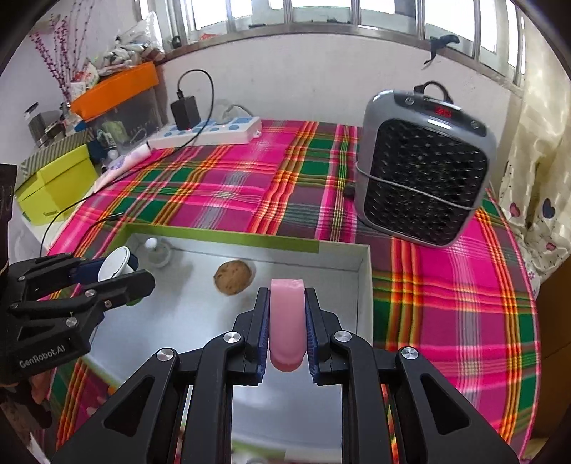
Estimate the distance between the camera and the pink block at (x=287, y=321). (in cm) 10.1 cm
Which has more distance from the camera: pixel (x=211, y=368) or the walnut at (x=234, y=277)? The walnut at (x=234, y=277)
Give me the depth of the white cap at (x=151, y=244). (in cm) 17.4 cm
need distance the black charger at (x=185, y=113) to pixel (x=173, y=97)
(in cm) 23.8 cm
Checking: how far is the grey fan heater at (x=425, y=178) from my camera right now in cm? 13.7 cm
What depth would a depth sensor at the camera report for the cup at (x=114, y=262) in cm? 11.7 cm
Give me the direct distance from the walnut at (x=234, y=277) to the grey fan heater at (x=425, y=178). (in cm) 16.3 cm
